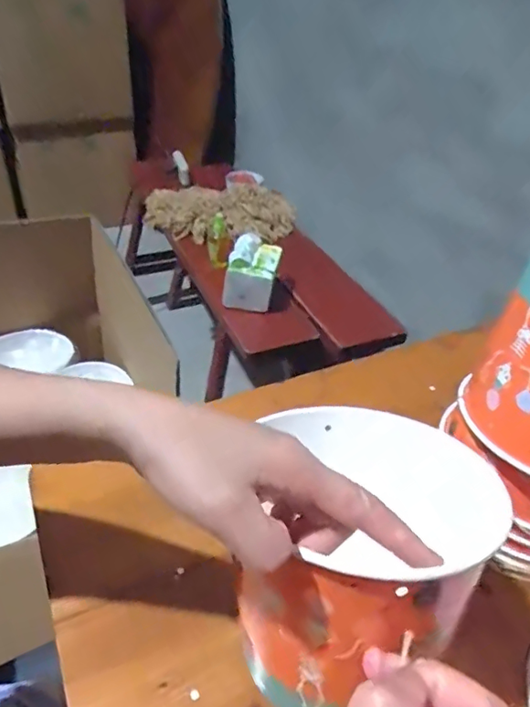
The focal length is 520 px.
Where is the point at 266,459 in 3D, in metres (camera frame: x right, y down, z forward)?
(0.001, 0.049, 0.239)

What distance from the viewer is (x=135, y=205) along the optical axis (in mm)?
1471

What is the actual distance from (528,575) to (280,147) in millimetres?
1372

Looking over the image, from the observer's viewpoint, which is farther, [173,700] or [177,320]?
[177,320]

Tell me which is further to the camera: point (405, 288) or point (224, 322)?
point (405, 288)

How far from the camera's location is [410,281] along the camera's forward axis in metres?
1.762

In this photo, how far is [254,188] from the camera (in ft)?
4.647

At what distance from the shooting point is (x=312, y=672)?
283 millimetres

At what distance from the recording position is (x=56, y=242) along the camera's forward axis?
870 mm

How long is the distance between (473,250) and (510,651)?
140.3cm

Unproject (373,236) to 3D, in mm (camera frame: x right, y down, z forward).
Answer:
(354, -384, 1703)

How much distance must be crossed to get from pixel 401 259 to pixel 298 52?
719 millimetres

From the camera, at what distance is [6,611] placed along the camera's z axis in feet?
2.118

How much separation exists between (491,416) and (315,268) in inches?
30.41

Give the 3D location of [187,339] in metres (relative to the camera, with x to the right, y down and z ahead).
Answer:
(-0.312, -0.057, 2.109)

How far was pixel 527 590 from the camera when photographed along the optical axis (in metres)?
0.425

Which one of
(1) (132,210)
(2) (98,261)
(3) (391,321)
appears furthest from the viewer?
(1) (132,210)

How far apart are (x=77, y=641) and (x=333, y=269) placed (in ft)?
2.978

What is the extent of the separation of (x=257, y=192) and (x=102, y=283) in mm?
511

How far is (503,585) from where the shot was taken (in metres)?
0.429

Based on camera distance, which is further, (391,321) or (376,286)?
(376,286)

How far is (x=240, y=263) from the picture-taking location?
3.468 feet

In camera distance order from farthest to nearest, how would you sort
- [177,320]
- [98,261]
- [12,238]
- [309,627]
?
[177,320] > [98,261] > [12,238] > [309,627]
